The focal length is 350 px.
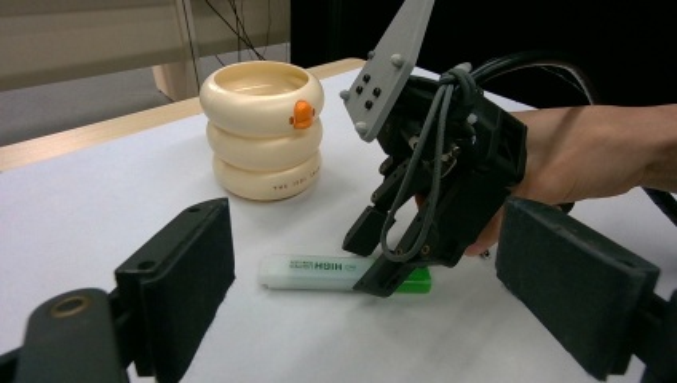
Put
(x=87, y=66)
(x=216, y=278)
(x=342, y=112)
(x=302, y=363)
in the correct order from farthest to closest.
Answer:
(x=87, y=66)
(x=342, y=112)
(x=302, y=363)
(x=216, y=278)

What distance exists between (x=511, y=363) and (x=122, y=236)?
29.0 cm

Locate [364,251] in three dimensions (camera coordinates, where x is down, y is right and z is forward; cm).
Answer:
(4.5, 2.0, 26.0)

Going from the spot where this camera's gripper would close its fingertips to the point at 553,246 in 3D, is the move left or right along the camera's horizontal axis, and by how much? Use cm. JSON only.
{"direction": "right", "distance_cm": 3.9}

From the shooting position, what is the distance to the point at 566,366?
0.211m

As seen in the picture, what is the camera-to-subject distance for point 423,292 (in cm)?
24.5

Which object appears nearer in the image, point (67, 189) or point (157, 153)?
point (67, 189)

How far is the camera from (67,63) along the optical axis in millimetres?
1341

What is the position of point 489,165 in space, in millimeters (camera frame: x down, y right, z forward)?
(-13, 72, 165)

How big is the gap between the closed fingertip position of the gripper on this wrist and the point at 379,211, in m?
0.133

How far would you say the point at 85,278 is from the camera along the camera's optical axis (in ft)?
0.778

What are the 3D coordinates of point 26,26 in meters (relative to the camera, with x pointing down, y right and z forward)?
(-0.582, -1.095, 1.212)

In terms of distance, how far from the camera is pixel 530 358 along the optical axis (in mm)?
214

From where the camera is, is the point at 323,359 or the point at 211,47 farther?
the point at 211,47

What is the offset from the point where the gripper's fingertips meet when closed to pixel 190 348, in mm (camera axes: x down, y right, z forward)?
(26, -41, -39)

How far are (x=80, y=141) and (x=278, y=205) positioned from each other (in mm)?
287

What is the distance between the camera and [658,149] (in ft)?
0.633

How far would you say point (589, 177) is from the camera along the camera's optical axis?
196 mm

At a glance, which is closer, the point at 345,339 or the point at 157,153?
the point at 345,339

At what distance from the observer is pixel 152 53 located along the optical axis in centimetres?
152.3

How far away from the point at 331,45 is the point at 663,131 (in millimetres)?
1355

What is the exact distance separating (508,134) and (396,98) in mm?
58

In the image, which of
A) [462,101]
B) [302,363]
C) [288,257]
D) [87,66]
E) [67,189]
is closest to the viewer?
[462,101]

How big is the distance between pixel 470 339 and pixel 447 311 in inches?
0.86

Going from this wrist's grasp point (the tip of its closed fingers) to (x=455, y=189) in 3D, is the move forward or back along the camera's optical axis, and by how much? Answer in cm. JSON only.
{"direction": "forward", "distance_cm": 6.0}

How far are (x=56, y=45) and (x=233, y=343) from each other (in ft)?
5.273

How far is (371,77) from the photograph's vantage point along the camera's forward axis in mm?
184
